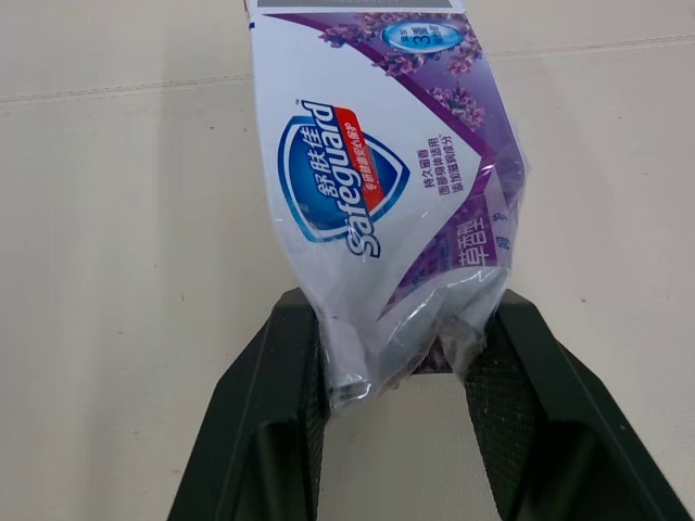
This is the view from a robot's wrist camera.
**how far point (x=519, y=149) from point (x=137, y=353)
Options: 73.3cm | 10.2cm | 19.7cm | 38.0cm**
10.2cm

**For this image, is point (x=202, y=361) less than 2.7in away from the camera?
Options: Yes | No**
No

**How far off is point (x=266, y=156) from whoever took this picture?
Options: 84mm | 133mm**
84mm

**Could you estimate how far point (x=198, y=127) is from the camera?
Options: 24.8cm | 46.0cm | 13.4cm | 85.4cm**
13.4cm

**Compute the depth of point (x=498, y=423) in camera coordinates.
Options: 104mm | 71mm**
71mm

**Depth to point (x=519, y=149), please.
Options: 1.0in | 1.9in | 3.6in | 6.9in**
3.6in

